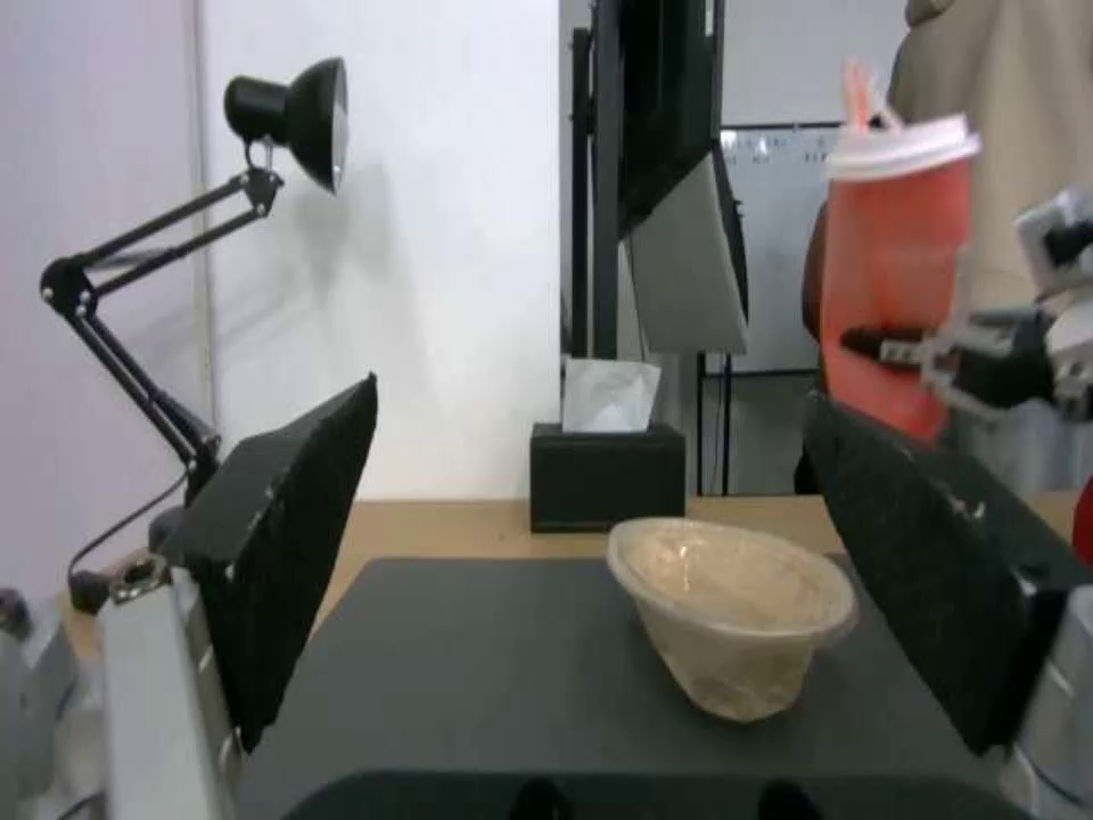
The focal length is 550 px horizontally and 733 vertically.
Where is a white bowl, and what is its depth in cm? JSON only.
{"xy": [734, 599], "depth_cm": 43.9}
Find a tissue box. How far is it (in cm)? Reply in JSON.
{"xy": [593, 480], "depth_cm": 69.0}
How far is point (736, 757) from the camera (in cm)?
32.9
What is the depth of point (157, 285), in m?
0.806
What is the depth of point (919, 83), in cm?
110.3
